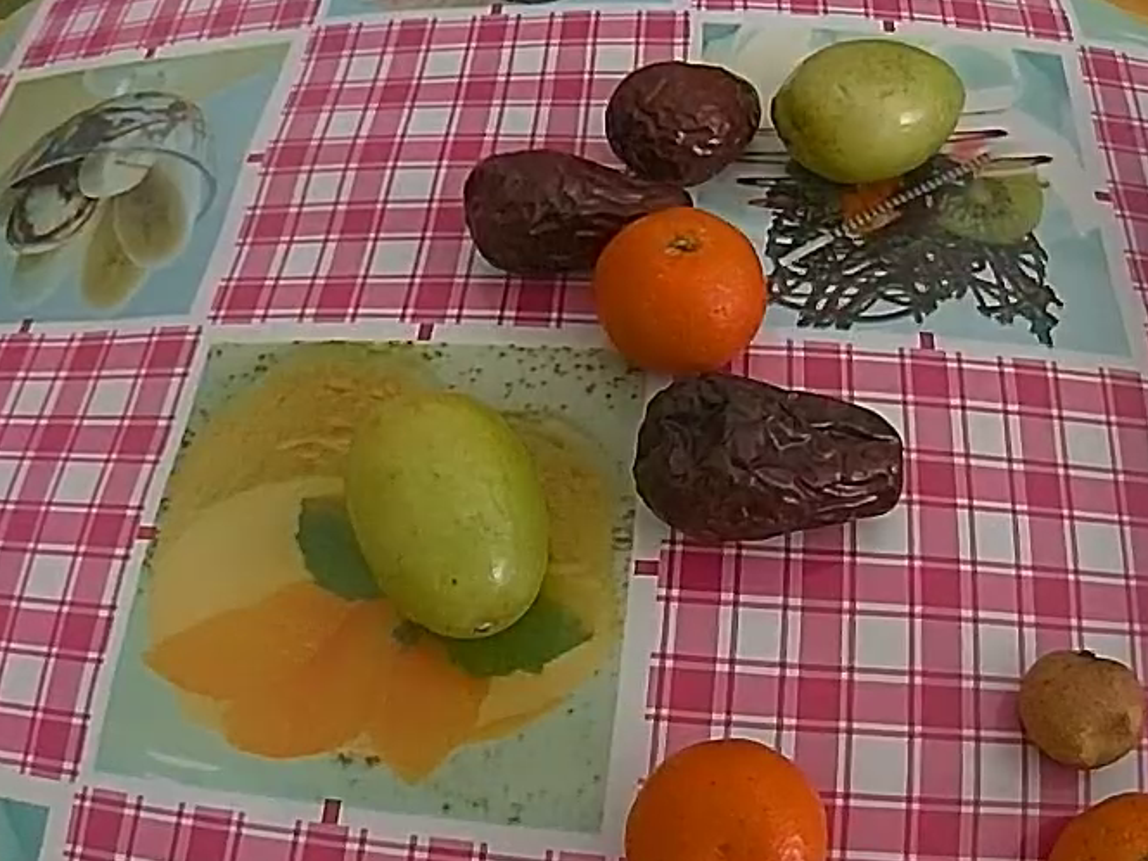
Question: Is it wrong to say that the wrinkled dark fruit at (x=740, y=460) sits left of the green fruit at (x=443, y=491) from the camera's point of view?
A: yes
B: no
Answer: A

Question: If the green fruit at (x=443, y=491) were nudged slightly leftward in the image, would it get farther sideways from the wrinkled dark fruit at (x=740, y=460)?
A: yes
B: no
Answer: A

